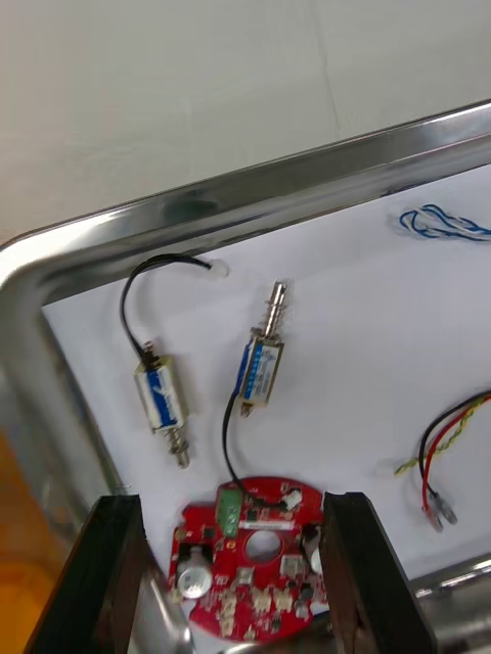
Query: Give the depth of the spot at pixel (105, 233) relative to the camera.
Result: 13.9 cm
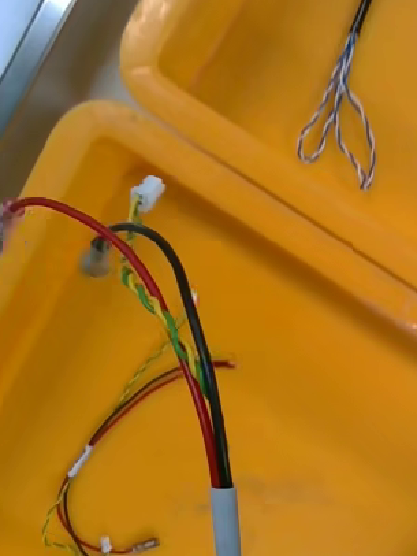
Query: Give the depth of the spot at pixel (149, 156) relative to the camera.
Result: 23.1 cm
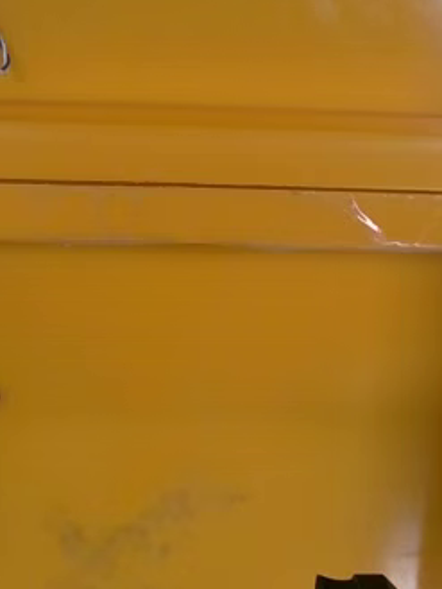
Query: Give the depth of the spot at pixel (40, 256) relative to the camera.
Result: 25.1 cm
